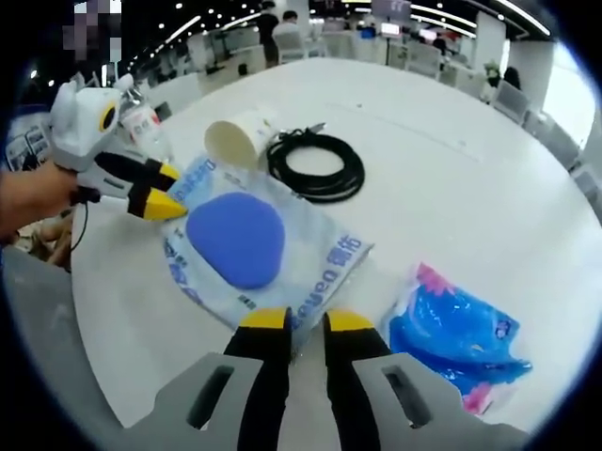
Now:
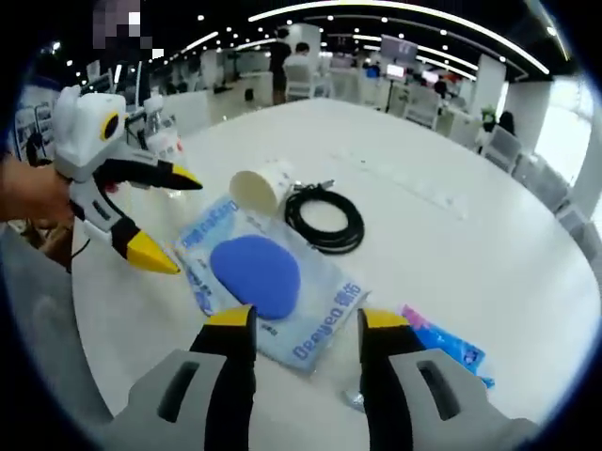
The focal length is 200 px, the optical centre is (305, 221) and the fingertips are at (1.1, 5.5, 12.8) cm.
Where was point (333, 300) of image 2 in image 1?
[325, 259]
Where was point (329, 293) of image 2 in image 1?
[320, 251]
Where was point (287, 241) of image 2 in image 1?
[270, 195]
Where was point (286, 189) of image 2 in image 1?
[268, 138]
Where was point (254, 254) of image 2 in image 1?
[233, 214]
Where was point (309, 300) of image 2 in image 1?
[296, 262]
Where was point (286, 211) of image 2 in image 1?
[270, 162]
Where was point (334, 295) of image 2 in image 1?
[326, 253]
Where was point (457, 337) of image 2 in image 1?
[487, 304]
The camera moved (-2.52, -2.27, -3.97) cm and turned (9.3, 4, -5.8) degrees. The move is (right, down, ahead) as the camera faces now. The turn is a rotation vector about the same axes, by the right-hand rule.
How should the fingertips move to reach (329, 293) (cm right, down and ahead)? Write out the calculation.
Same point in image 1: (320, 251)
Lens distortion: small
With the camera's turn undone = (320, 251) rotated by (-9.3, -4, 5.8) degrees = (301, 286)
Parallax in x = 301 - 329 = -28 px
Pixels from centre = 301 - 305 = -4 px
Depth = (focal length × move right - pixels from centre × move ahead) / parallax = (200 × (-2.52) - (-4) × (-3.97)) / (-28) = (-504 - 15.88) / (-28) = -519.88 / (-28) = 18.6 cm
Right of the camera ≈ 2.4 cm
Down from the camera ≈ 7.1 cm
Offset = (right, down, depth) - fingertips = (2.4, 7.1, 18.6) - (1.1, 5.5, 12.8) = (1.3, 1.6, 5.8) cm
Would the fingertips close on that exact spot? no
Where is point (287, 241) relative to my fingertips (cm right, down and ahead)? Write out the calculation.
Same point in image 1: (270, 195)
Lens distortion: small
With the camera's turn undone = (270, 195) rotated by (-9.3, -4, 5.8) degrees = (257, 223)
Parallax in x = 257 - 287 = -30 px
Pixels from centre = 257 - 305 = -48 px
Depth = (focal length × move right - pixels from centre × move ahead) / parallax = (200 × (-2.52) - (-48) × (-3.97)) / (-30) = (-504 - 190.56) / (-30) = -694.56 / (-30) = 23.2 cm
Right of the camera = (x - centre x) × depth / focal length = (287 - 305) × 23.2 / 200 = -2.1 cm
Down from the camera = (y - centre y) × depth / focal length = (241 - 221) × 23.2 / 200 = 2.3 cm
Offset = (right, down, depth) - fingertips = (-2.1, 2.3, 23.2) - (1.1, 5.5, 12.8) = (-3.2, -3.2, 10.4) cm
Would the fingertips close on that exact spot? no
